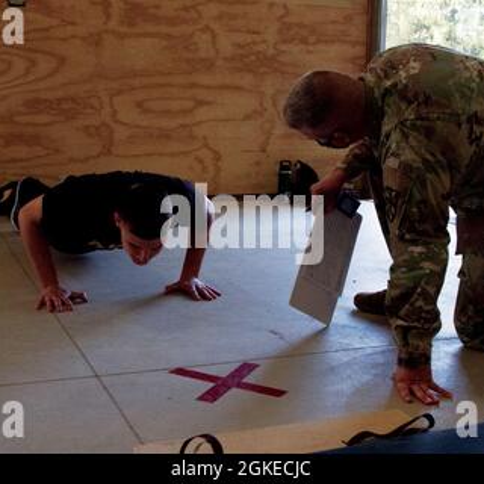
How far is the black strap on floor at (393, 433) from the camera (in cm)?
163.1
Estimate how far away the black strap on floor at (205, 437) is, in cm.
155.7
